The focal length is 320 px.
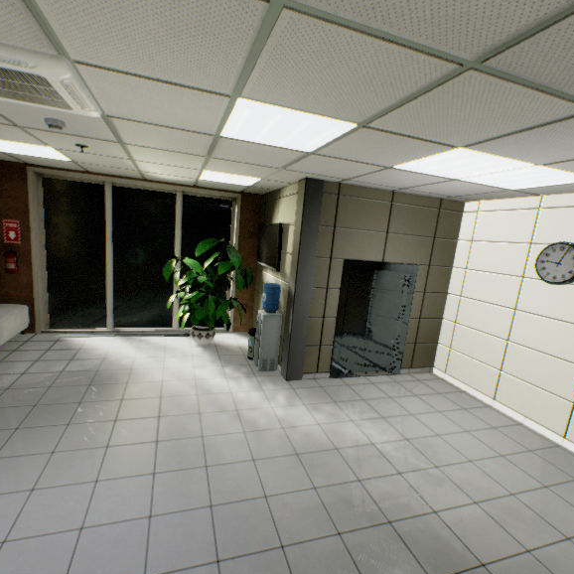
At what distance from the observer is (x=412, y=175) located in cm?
411

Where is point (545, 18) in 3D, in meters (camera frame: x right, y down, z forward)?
(0.99, -1.03, 1.29)

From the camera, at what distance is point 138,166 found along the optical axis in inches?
203

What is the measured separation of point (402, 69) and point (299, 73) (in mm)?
552

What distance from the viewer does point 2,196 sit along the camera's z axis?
5812mm

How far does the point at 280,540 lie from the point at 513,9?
3.42 m

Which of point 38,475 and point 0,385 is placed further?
point 0,385

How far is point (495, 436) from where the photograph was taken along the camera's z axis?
170 inches

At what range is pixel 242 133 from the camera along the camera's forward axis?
9.86 ft

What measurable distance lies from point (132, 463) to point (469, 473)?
3.62m

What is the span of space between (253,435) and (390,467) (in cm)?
159

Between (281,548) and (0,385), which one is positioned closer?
(281,548)

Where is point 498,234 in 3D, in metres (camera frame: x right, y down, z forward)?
(3.42, -0.83, 5.30)

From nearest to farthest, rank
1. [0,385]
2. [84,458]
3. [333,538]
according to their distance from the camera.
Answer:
1. [333,538]
2. [84,458]
3. [0,385]

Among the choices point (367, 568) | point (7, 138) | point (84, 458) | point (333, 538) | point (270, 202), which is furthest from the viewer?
point (270, 202)

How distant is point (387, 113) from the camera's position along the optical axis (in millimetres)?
2299

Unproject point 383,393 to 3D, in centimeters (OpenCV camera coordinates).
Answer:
(159, 177, 523)

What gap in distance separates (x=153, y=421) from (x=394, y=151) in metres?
4.08

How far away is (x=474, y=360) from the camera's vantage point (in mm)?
5557

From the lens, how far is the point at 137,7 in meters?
1.39

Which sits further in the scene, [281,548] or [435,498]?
[435,498]

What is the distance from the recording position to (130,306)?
702cm

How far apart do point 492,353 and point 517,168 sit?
313cm
